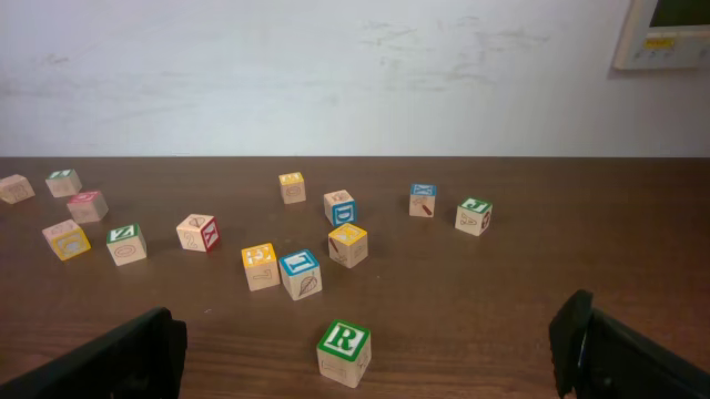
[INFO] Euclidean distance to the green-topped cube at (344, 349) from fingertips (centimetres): 17.3
